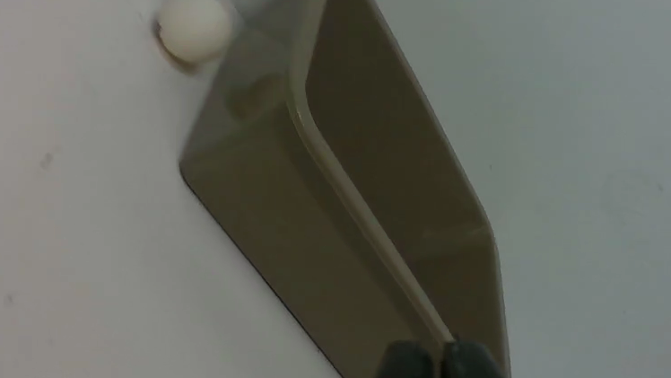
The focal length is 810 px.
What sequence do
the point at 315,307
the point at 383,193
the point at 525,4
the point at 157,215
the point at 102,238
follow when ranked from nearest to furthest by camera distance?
the point at 102,238, the point at 157,215, the point at 315,307, the point at 525,4, the point at 383,193

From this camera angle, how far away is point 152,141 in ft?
1.423

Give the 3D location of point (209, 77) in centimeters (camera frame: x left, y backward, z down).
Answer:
(7.7, -51.6, -6.9)

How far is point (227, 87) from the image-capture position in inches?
19.10

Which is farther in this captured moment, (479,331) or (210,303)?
(479,331)

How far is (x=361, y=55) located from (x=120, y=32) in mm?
178

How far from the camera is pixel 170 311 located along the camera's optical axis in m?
0.397

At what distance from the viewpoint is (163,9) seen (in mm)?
471

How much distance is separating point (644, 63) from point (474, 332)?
0.234 m

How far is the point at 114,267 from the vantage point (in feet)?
1.211

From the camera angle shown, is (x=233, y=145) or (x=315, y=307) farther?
(x=315, y=307)

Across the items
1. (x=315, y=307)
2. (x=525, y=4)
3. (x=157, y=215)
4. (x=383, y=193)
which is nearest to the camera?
(x=157, y=215)

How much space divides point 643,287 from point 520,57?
26.9cm

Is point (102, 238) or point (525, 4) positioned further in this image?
point (525, 4)

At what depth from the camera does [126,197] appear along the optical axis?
395 millimetres

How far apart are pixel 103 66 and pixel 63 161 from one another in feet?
0.233

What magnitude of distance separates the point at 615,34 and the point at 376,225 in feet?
0.880

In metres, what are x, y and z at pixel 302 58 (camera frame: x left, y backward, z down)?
(0.016, -0.405, -0.064)

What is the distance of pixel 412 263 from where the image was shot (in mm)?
667

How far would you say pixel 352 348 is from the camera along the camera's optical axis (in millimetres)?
491

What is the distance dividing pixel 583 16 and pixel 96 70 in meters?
0.330

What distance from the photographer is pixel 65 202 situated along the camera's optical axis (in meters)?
0.356

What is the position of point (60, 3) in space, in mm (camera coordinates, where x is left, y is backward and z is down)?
(129, -404, -88)
